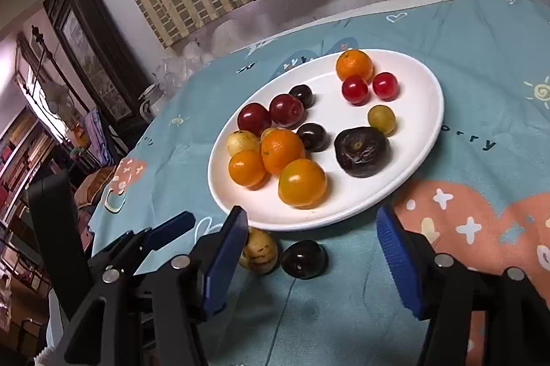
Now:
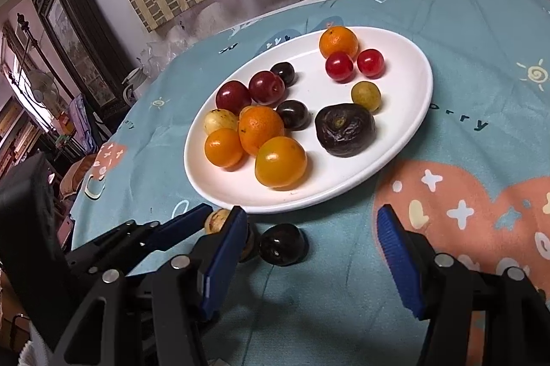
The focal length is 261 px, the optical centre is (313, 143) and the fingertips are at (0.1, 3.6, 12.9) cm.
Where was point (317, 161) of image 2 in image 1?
[337, 182]
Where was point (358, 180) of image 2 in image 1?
[375, 200]
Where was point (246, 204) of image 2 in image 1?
[270, 222]
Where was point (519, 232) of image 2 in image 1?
[522, 246]
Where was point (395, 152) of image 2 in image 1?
[409, 173]
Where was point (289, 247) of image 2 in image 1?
[310, 262]
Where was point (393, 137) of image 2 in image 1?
[408, 158]
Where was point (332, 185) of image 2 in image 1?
[351, 204]
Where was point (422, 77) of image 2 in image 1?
[433, 99]
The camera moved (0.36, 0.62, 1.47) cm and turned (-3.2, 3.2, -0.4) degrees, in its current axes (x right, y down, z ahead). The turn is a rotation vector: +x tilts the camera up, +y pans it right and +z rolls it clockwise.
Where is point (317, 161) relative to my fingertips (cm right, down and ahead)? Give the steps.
Same point in image 1: (337, 182)
Lens distortion: small
Corrected for the turn = (337, 182) rotated by (3.2, -3.2, 0.4) degrees = (322, 167)
Disparity in y = 167 − 161 = 6 px, too small to triangulate
Depth by eye ≈ 21.2 cm
Right of the camera = (x − centre x) × depth ÷ focal length = (317 − 313) × 21.2 ÷ 261 = 0.3 cm
Down from the camera = (y − centre y) × depth ÷ focal length = (161 − 143) × 21.2 ÷ 261 = 1.5 cm
Offset = (right, down, depth) − fingertips = (0.3, 1.5, 21.2) − (0.1, 3.6, 12.9) = (0.2, -2.1, 8.3) cm
Would the fingertips close on that exact spot? no
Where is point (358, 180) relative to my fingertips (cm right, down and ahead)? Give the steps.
Same point in image 1: (375, 200)
Lens distortion: small
Corrected for the turn = (375, 200) rotated by (3.2, -3.2, 0.4) degrees = (359, 185)
Disparity in y = 185 − 180 = 5 px, too small to triangulate
Depth by eye ≈ 15.2 cm
Right of the camera = (x − centre x) × depth ÷ focal length = (358 − 313) × 15.2 ÷ 261 = 2.6 cm
Down from the camera = (y − centre y) × depth ÷ focal length = (180 − 143) × 15.2 ÷ 261 = 2.2 cm
Offset = (right, down, depth) − fingertips = (2.6, 2.2, 15.2) − (0.1, 3.6, 12.9) = (2.5, -1.4, 2.3) cm
Would the fingertips close on that exact spot? no
